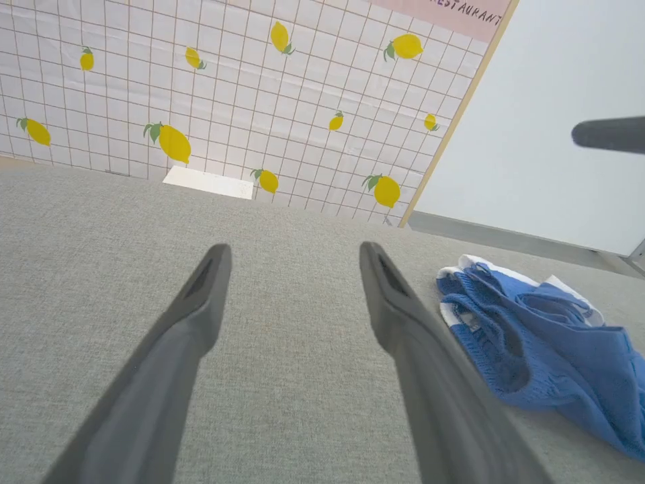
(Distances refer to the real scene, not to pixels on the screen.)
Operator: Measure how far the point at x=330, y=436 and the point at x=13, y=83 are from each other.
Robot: Measured point to point, the point at x=330, y=436 and the point at x=13, y=83 are 990 millimetres apart.
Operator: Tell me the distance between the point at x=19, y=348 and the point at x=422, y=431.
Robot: The point at x=19, y=348 and the point at x=422, y=431 sit about 222 millimetres from each other.
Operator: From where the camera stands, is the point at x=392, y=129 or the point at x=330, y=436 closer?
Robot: Comparing the point at x=392, y=129 and the point at x=330, y=436, the smaller distance from the camera belongs to the point at x=330, y=436.
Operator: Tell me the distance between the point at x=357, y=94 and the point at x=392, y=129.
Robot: As the crow flies, the point at x=357, y=94 to the point at x=392, y=129 is 130 millimetres.
